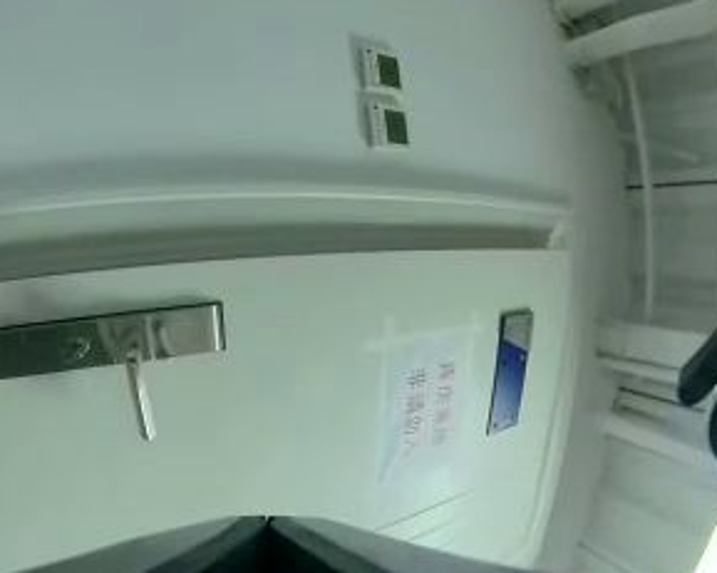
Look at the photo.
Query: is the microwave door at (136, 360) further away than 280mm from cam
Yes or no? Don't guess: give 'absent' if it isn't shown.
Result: absent
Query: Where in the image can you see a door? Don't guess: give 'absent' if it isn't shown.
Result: (83, 482)
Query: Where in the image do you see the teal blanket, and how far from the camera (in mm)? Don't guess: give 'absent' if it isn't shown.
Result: absent
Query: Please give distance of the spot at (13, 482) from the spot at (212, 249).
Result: 482mm
